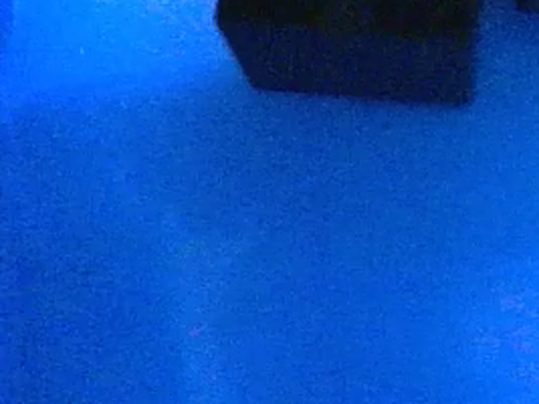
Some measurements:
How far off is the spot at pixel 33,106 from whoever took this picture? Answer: 11.6 centimetres
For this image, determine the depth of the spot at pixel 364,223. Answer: 10.5 centimetres
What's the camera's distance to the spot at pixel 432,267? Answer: 10.2 centimetres
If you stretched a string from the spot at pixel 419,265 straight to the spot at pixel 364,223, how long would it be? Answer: 0.9 centimetres
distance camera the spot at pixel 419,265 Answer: 10.2 centimetres
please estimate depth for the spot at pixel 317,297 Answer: 10.3 centimetres
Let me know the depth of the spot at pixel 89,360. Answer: 10.5 centimetres
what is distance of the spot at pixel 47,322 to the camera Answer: 10.7 centimetres
